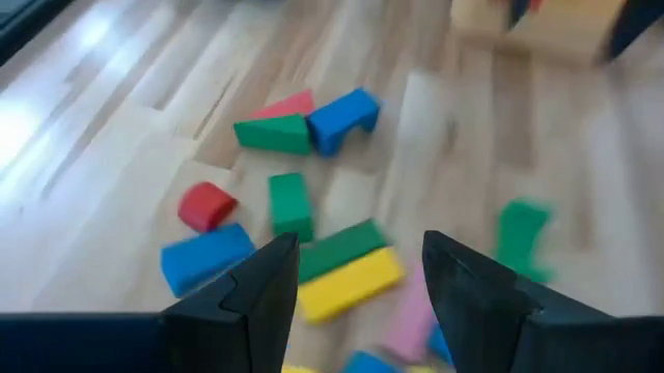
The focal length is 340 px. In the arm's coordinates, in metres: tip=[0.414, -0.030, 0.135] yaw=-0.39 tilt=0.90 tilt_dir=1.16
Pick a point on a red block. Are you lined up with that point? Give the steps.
Red block: at (209, 203)
Spot straight below the gripper: (344, 326)
Offset right in the picture ≈ -0.103 m
Offset up in the picture ≈ 0.085 m
Picture right, in the arm's axes = (cos(yaw), sin(yaw)) = (cos(-0.39), sin(-0.39)) = (0.925, -0.380)
Picture up, in the arm's axes = (-sin(yaw), cos(yaw)) = (0.380, 0.925)
Move = offset right * picture right + offset up * picture up = -0.103 * (0.925, -0.380) + 0.085 * (0.380, 0.925) = (-0.063, 0.118) m
New position = tip + move = (0.414, -0.030) + (-0.063, 0.118) = (0.351, 0.088) m
Length of the move = sqrt((-0.063)^2 + 0.118^2) = 0.134 m
Lined up (within 0.02 m)? 0.134 >= 0.02, so no
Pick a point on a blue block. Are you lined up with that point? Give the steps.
Blue block: at (199, 257)
Spot straight below the gripper: (344, 326)
Offset right in the picture ≈ -0.104 m
Offset up in the picture ≈ 0.045 m
Picture right, in the arm's axes = (cos(yaw), sin(yaw)) = (cos(-0.39), sin(-0.39)) = (0.925, -0.380)
Picture up, in the arm's axes = (-sin(yaw), cos(yaw)) = (0.380, 0.925)
Move = offset right * picture right + offset up * picture up = -0.104 * (0.925, -0.380) + 0.045 * (0.380, 0.925) = (-0.079, 0.081) m
New position = tip + move = (0.414, -0.030) + (-0.079, 0.081) = (0.335, 0.051) m
Length of the move = sqrt((-0.079)^2 + 0.081^2) = 0.113 m
Lined up (within 0.02 m)? 0.113 >= 0.02, so no
